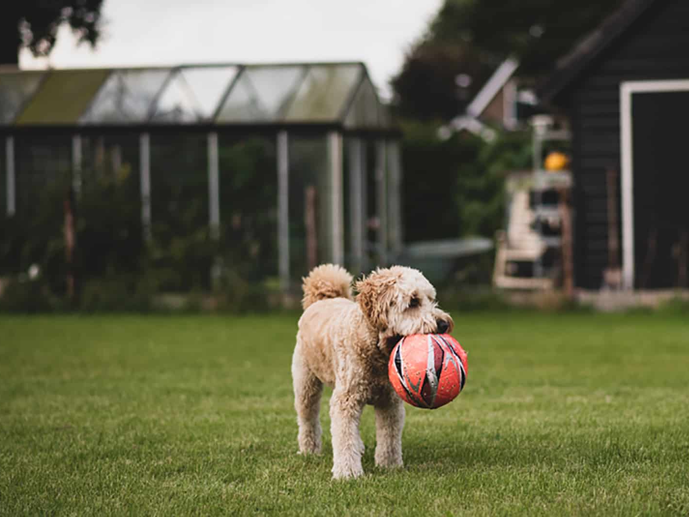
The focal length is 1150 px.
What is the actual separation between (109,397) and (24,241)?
9.64 metres

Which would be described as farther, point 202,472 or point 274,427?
point 274,427

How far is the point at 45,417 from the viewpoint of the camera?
7.94 meters

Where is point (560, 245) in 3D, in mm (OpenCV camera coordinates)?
(3617, -219, 19291)

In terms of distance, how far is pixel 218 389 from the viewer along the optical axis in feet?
30.4

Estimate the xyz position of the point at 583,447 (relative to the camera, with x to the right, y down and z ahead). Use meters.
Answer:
(1.39, 1.09, 6.67)

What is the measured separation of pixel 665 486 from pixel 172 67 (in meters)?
15.4

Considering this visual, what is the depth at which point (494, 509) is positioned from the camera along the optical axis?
16.7ft

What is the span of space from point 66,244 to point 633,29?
30.2 ft

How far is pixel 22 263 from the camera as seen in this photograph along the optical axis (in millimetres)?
17393

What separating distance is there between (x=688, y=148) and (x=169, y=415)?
11901 millimetres

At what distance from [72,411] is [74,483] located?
246 cm

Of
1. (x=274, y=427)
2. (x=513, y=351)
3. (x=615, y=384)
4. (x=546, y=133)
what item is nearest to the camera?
(x=274, y=427)

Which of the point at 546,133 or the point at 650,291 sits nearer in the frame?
the point at 650,291

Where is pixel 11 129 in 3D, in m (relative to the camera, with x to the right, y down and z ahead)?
(-5.61, -2.17, 19.34)

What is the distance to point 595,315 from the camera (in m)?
15.6

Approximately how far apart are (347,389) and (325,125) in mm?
12549

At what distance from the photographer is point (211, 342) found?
41.9ft

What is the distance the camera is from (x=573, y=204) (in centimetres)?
1796

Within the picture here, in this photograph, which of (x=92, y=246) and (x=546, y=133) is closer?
(x=92, y=246)

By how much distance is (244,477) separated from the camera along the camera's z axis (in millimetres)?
5948

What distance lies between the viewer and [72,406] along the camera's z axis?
8.46m

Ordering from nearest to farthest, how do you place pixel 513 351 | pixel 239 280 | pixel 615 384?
pixel 615 384 → pixel 513 351 → pixel 239 280
